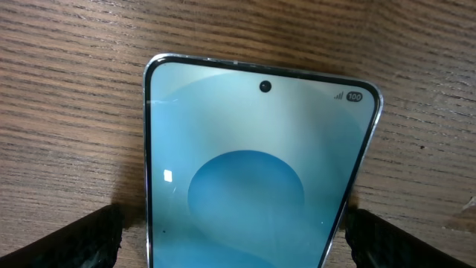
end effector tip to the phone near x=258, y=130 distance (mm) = 39
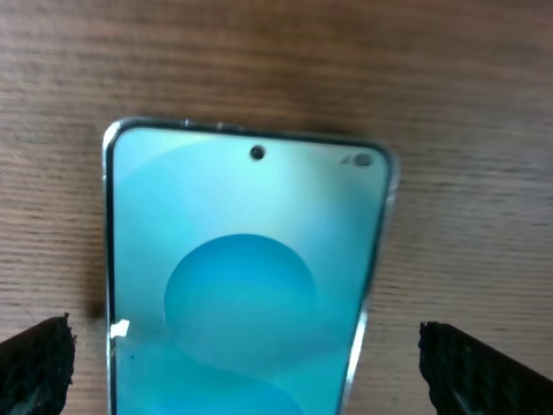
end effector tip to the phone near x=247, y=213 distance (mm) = 32
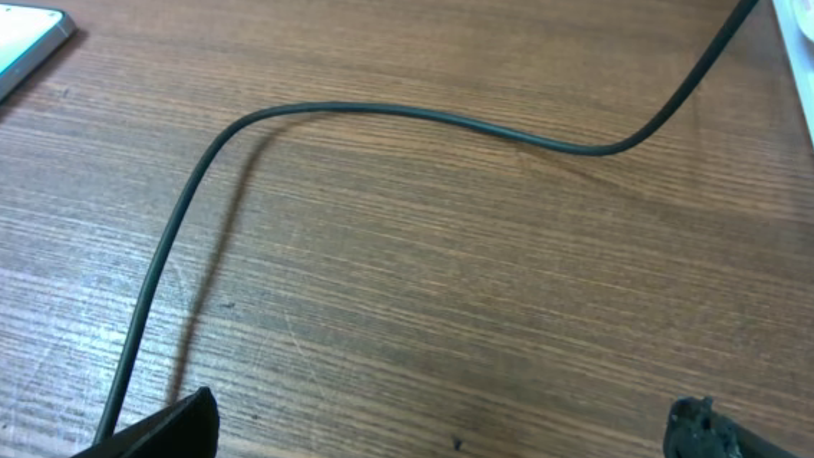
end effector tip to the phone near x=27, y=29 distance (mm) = 281
